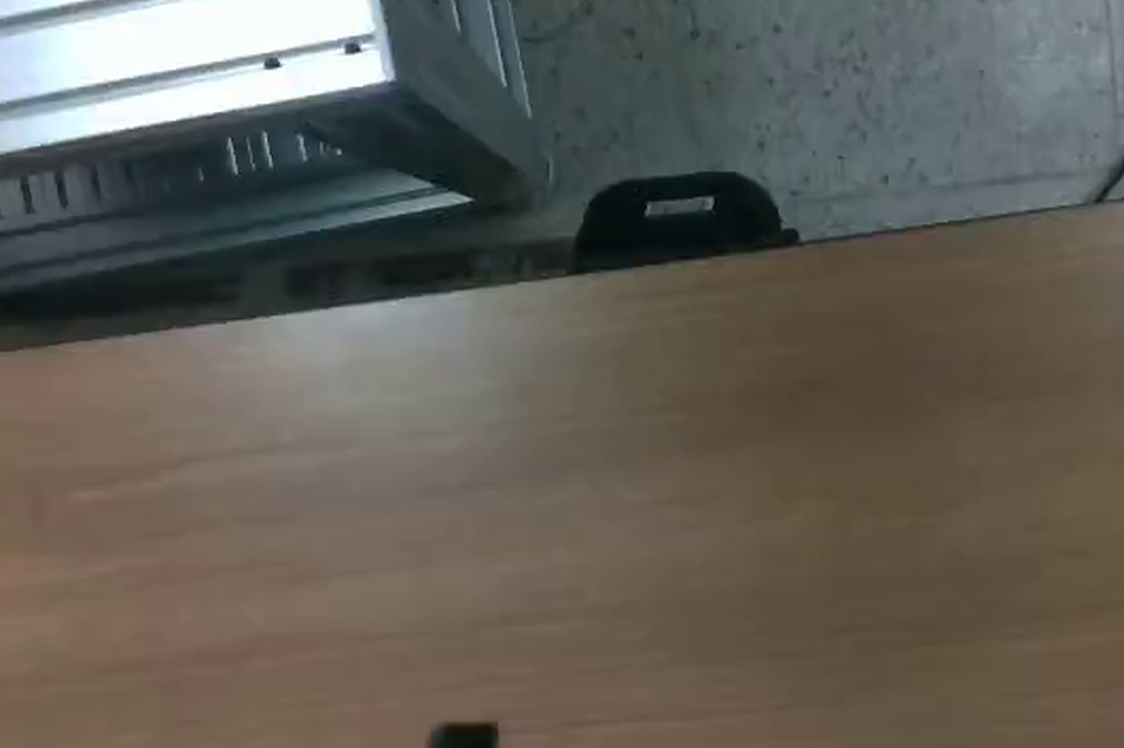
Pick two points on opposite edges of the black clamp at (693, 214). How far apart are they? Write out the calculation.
Actual size ≈ 12.6 cm
Opposite edges: (580, 230), (774, 203)
Apparent size = √((774 − 580)² + (230 − 203)²) = 196 px
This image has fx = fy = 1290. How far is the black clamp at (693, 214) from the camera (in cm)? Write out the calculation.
Distance from the camera = focal length × actual size / apparent size = 1290 × 12.6 / 196 = 82.9 cm
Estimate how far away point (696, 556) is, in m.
0.524
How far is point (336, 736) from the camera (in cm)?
53.4
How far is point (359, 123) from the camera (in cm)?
52.3
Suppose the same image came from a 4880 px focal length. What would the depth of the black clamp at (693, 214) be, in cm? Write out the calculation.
Distance from the camera = focal length × actual size / apparent size = 4880 × 12.6 / 196 = 313.7 cm
